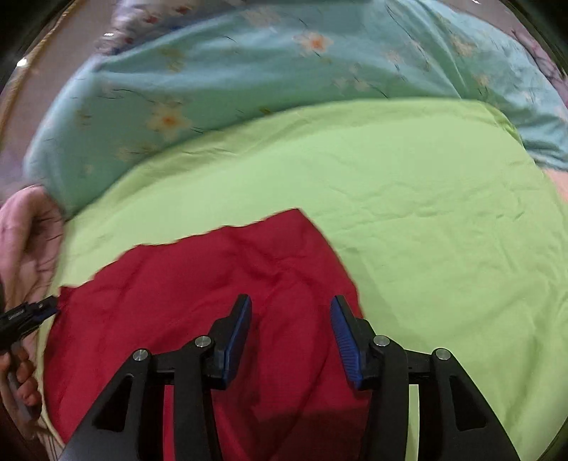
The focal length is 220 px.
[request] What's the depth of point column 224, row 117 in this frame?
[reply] 37.6 centimetres
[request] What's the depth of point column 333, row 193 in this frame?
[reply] 27.0 centimetres
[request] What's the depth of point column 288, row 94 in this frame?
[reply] 35.0 centimetres
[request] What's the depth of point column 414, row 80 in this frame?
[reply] 31.5 centimetres
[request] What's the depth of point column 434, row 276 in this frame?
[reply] 17.4 centimetres
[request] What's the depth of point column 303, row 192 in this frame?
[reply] 28.8 centimetres
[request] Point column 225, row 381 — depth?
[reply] 6.1 centimetres
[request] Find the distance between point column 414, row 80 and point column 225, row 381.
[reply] 55.5 centimetres
